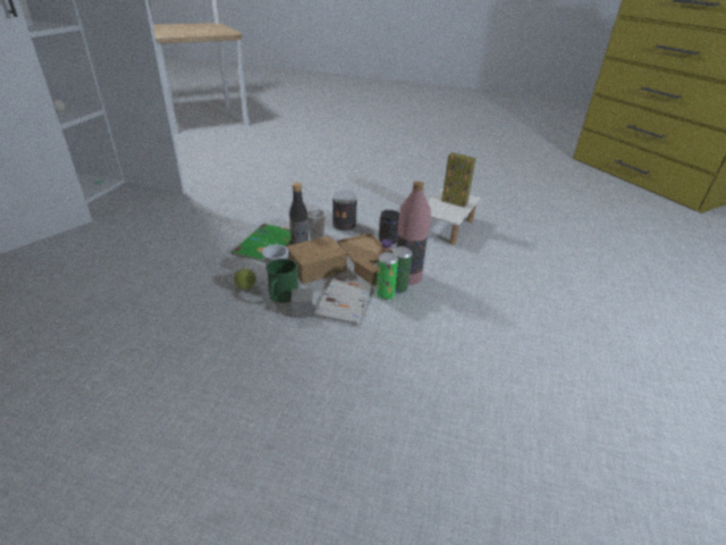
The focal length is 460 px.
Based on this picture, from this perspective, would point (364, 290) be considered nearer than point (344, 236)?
Yes

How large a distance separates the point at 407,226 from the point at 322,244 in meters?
0.294

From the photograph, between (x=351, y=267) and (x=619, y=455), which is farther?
(x=351, y=267)

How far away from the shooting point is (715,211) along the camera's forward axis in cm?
189.4

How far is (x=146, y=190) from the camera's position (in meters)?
1.856

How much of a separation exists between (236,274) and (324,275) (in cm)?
26.0

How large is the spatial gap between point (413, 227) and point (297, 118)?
1715 millimetres

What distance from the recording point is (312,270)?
4.479 ft

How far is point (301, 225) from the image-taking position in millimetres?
1458

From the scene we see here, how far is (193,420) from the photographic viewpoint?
967mm

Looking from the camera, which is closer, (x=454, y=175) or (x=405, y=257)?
(x=405, y=257)

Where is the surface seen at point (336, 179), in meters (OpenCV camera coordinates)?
(-0.116, -0.404, 2.010)

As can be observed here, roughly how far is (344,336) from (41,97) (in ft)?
3.773

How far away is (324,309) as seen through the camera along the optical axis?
1261 millimetres

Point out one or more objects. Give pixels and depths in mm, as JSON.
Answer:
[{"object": "can", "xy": [403, 269], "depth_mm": 1301}, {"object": "cup", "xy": [317, 223], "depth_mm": 1522}, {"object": "tray", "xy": [361, 246], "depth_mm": 1556}, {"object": "book", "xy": [262, 240], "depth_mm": 1554}]

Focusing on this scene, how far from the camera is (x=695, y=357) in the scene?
1183mm

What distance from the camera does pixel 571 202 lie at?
1913mm

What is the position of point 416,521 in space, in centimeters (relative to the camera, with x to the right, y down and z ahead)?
(9.5, 43.9, 81.3)
